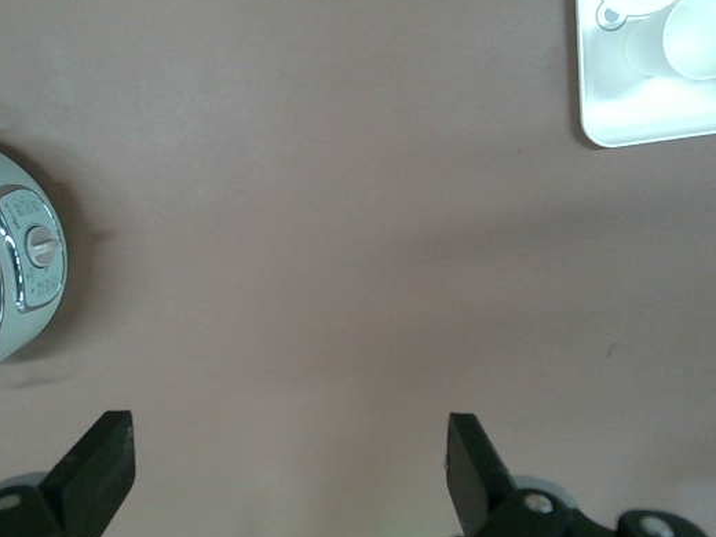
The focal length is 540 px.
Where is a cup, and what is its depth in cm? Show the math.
Location: (694, 40)
Edges: (673, 5), (709, 79)
Apparent size = √((709 - 673)² + (79 - 5)²) = 82 px
Actual size ≈ 7.5 cm
Depth = focal length · actual size / apparent size = 540 · 7.5 / 82 = 49.4 cm
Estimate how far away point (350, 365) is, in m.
0.62
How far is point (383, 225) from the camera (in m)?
0.58
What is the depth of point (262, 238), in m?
0.59
